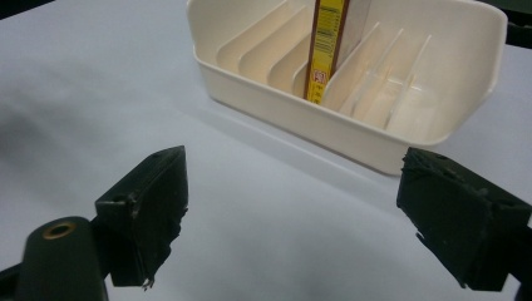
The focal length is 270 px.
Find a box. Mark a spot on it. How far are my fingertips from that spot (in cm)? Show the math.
Where the fingertips would meet: pixel (287, 166), depth ≈ 11.2 cm
Box: pixel (442, 33), depth ≈ 24.6 cm
Forward = object depth − fingertip depth = 24.6 − 11.2 = 13.4 cm
Right of the fingertips ≈ 15.2 cm
Down from the fingertips ≈ -11.3 cm
Distance = √(forward² + right² + down²) = √(13.4² + 15.2² + (-11.3)²) = 23.2 cm
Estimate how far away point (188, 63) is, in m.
0.336
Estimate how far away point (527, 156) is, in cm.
23.6
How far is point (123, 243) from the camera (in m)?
0.065
